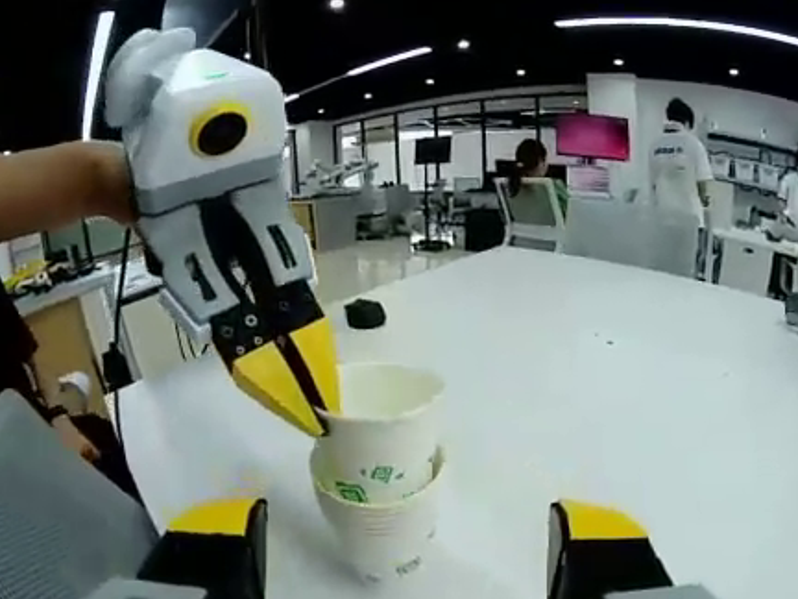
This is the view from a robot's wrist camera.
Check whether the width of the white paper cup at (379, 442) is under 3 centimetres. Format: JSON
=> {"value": false}
